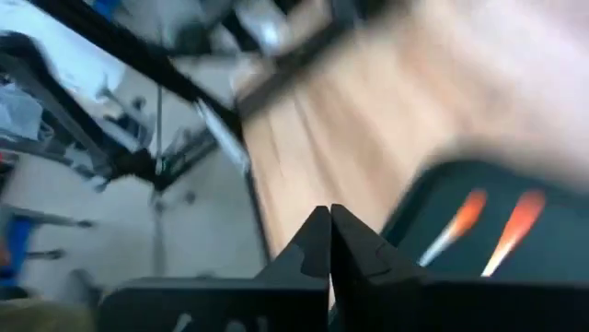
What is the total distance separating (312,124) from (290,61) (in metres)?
0.176

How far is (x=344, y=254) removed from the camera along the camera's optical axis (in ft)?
0.247

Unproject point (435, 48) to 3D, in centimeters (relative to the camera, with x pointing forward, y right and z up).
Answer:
(42.3, 19.7, 17.1)

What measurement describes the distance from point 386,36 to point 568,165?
311mm

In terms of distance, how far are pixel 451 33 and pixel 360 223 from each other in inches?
17.08

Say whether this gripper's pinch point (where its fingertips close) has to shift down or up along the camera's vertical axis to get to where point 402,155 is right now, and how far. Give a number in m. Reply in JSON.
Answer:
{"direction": "up", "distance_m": 0.036}

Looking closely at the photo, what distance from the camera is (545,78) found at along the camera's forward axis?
328 mm

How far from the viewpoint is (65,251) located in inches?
99.52

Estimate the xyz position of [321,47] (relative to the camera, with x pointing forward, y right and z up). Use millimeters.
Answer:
(571, 45, 231)

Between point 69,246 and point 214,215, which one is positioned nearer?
point 214,215

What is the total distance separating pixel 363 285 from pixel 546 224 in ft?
1.054

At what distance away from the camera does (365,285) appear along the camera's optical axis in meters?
0.060

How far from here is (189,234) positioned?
168.3cm

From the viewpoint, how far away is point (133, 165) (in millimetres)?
694

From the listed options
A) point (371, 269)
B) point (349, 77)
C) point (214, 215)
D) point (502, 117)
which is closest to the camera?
point (371, 269)

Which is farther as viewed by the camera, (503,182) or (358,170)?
(358,170)

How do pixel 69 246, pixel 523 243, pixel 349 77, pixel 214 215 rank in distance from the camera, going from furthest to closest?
pixel 69 246 → pixel 214 215 → pixel 349 77 → pixel 523 243

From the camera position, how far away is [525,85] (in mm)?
337

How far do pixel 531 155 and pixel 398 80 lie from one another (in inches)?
7.93

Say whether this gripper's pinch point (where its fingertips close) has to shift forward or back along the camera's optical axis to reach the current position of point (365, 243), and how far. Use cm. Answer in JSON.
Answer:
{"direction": "back", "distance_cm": 3.6}

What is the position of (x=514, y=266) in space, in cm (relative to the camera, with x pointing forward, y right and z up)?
(29.0, 21.4, -9.7)

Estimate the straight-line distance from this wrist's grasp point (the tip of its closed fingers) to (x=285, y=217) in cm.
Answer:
38.4

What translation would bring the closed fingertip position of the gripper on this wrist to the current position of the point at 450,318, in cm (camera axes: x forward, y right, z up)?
(-7.4, 0.7, 0.1)

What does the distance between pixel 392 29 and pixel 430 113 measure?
17.8 cm

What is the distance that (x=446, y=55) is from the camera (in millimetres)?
409

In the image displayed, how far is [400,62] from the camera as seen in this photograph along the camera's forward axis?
0.452 meters

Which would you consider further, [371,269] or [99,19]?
[99,19]
